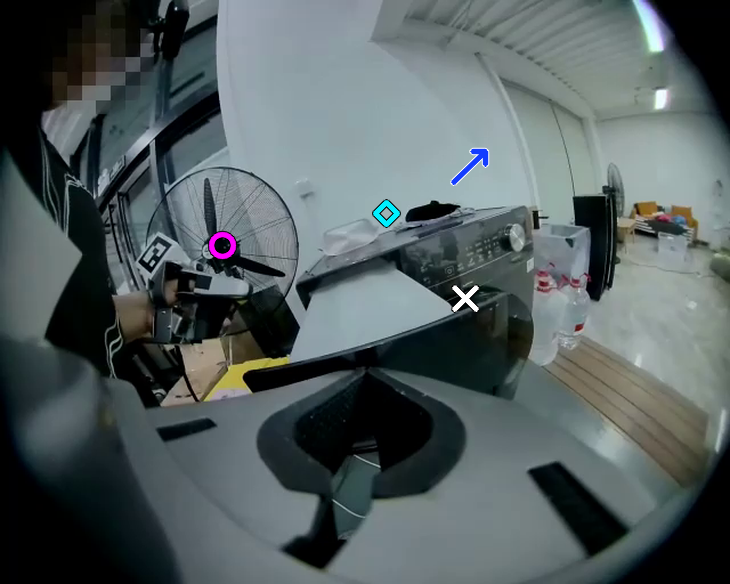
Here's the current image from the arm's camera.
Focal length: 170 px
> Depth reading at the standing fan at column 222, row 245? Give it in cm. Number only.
63.6
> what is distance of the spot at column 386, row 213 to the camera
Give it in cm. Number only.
103.1
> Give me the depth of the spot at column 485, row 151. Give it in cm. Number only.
100.0
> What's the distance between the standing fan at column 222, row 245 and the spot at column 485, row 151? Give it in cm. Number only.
187.5
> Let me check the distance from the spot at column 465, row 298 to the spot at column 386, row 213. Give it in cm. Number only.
84.7
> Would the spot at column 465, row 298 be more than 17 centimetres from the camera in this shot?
Yep
